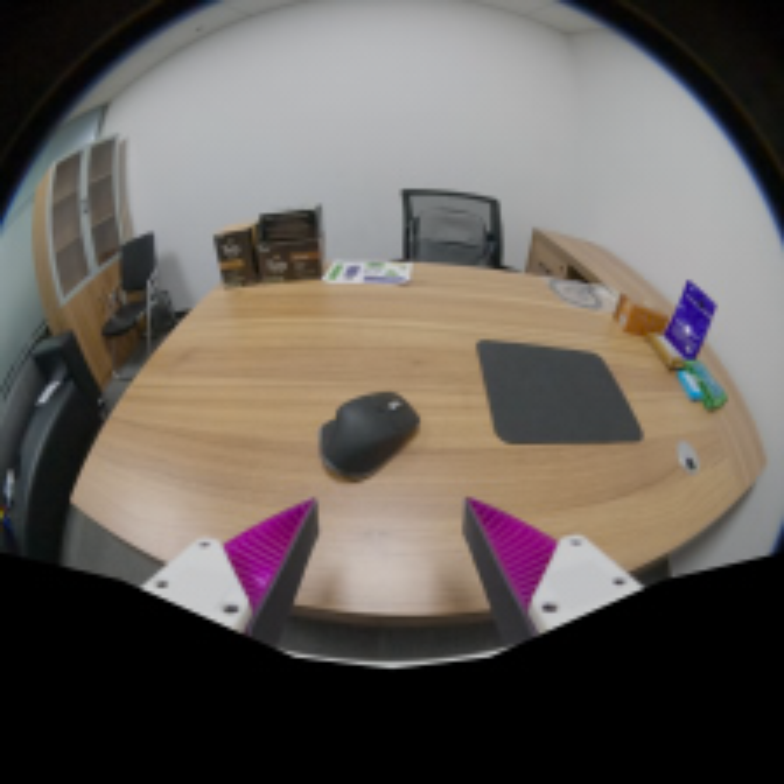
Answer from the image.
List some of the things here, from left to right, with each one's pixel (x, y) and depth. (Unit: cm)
- brown cardboard box: [236, 246], 56.8 cm
- brown cardboard box: [292, 260], 61.5 cm
- black computer mouse: [365, 432], 29.5 cm
- black chair: [463, 229], 102.7 cm
- black mouse pad: [537, 393], 39.7 cm
- wooden cabinet: [547, 257], 120.7 cm
- orange box: [635, 320], 53.5 cm

